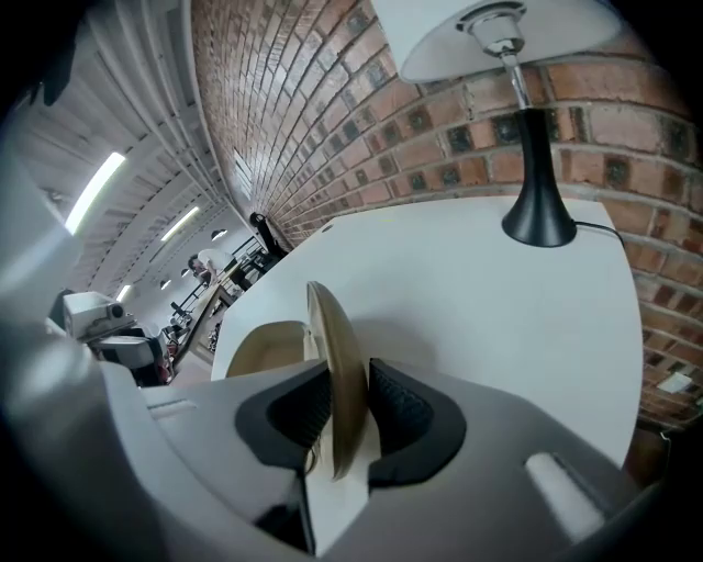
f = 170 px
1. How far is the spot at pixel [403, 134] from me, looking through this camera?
260 mm
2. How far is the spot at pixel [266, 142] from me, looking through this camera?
626 mm
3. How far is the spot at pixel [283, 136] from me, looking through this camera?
511 mm
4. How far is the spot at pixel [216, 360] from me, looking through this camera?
292 mm
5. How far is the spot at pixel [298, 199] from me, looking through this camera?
855 mm
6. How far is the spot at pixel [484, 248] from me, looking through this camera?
170 mm
